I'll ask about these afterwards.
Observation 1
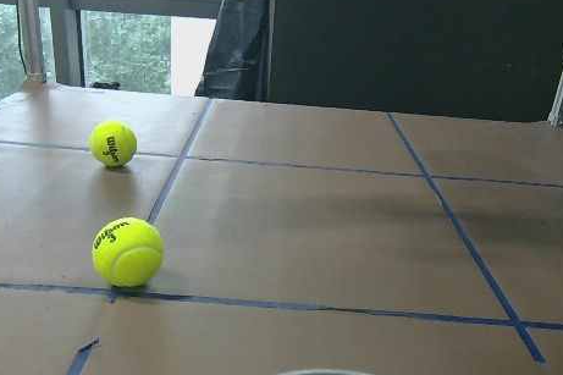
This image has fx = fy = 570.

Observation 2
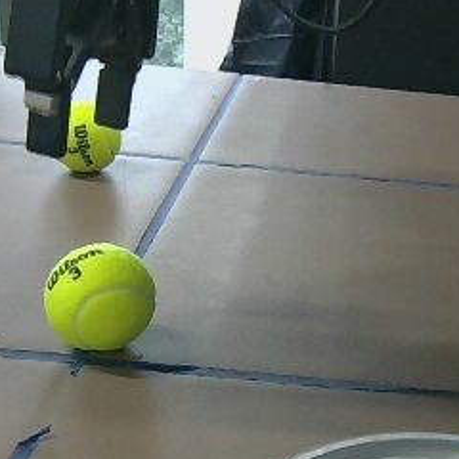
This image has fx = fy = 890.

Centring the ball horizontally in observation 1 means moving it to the right.
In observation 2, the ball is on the left.
